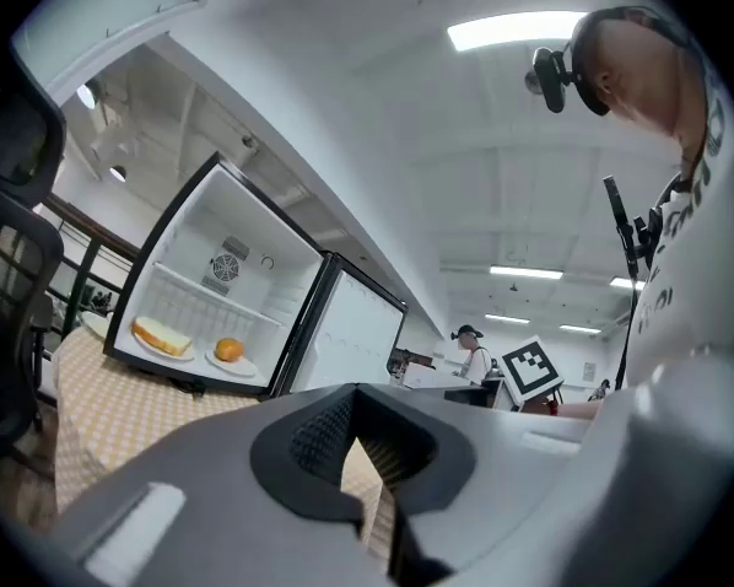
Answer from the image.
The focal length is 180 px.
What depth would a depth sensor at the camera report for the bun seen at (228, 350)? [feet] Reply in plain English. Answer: The range from the camera to the bun seen at (228, 350) is 1.4 ft.
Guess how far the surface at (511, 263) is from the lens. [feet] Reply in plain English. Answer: The range from the camera to the surface at (511, 263) is 11.7 ft.
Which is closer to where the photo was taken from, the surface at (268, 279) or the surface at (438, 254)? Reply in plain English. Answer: Looking at the surface at (268, 279) and the surface at (438, 254), the camera sits closer to the surface at (268, 279).
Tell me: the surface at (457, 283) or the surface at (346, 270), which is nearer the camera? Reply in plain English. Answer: Between the surface at (457, 283) and the surface at (346, 270), the one closer to the camera is the surface at (346, 270).
